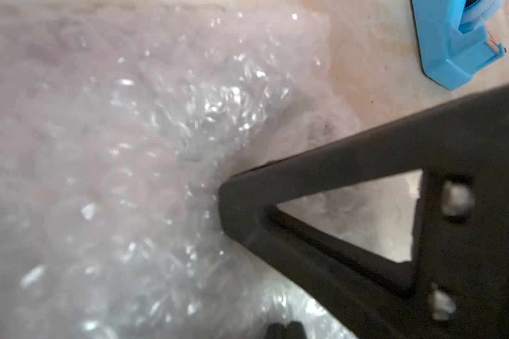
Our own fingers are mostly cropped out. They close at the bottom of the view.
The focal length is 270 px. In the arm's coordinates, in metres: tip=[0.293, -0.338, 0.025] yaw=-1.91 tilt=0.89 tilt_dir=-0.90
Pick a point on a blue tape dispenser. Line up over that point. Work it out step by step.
Blue tape dispenser: at (454, 14)
Where the gripper would land: (262, 329)
Offset right in the image ≈ 0.146 m
Offset up in the image ≈ 0.193 m
Image right, in the arm's axes = (cos(yaw), sin(yaw)) = (cos(-1.91), sin(-1.91)) = (-0.333, -0.943)
Image up, in the arm's axes = (-sin(yaw), cos(yaw)) = (0.943, -0.333)
Move = offset right × image right + offset up × image up = 0.146 × (-0.333, -0.943) + 0.193 × (0.943, -0.333) = (0.133, -0.202) m
Goal = tip + move = (0.293, -0.338) + (0.133, -0.202) = (0.426, -0.540) m
Distance to move = √(0.133² + (-0.202)²) = 0.242 m
Lined up before the move (within 0.02 m)? 0.242 ≥ 0.02, so no
